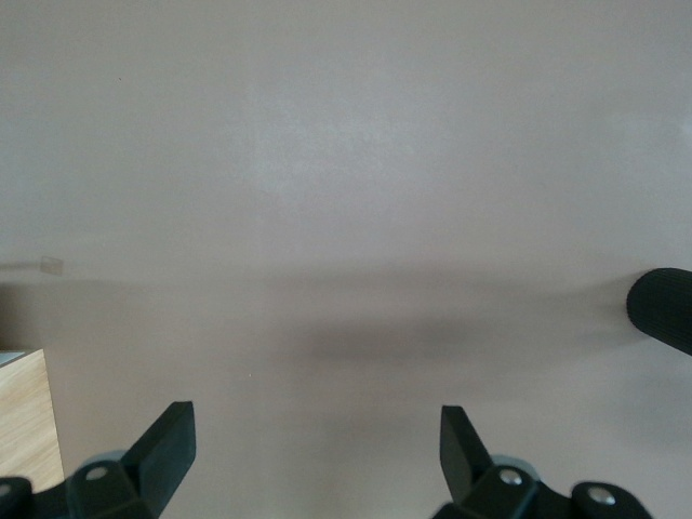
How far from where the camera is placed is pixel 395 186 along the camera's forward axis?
539 millimetres

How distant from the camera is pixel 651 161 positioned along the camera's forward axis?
1.747 ft

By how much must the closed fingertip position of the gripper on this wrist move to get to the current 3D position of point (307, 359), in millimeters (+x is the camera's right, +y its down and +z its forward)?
(-46, 75, 411)

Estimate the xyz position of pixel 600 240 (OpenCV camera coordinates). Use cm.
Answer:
(33.3, -2.7, 54.8)

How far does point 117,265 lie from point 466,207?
469 millimetres

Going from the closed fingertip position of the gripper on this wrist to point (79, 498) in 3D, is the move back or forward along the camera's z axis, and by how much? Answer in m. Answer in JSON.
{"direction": "back", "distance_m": 0.067}

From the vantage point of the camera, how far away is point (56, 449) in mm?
598

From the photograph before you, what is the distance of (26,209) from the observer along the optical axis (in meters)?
0.55

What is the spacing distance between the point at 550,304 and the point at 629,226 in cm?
14.3

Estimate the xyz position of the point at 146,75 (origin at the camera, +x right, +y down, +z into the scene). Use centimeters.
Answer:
(-25.3, -23.3, 52.0)

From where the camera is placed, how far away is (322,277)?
557mm

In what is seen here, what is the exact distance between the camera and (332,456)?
1.961 feet

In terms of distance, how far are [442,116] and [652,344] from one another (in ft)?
1.39

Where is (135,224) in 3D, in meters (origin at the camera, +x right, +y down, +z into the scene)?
(-0.281, -0.049, 0.549)

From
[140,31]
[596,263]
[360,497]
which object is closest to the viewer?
[140,31]

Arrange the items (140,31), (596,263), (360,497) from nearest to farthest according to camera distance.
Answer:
(140,31), (596,263), (360,497)

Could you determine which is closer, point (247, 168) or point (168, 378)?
point (247, 168)

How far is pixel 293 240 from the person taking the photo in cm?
55.0

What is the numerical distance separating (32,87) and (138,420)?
0.46 m

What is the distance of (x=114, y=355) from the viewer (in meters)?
0.58

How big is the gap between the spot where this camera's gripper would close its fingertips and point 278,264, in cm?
40.4

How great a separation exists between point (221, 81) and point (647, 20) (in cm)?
52.9

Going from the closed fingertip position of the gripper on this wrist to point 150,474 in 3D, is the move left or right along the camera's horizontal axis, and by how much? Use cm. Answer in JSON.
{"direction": "left", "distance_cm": 4.5}

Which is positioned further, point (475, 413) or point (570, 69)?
point (475, 413)

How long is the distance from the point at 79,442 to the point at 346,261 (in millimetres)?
468

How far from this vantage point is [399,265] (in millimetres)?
555
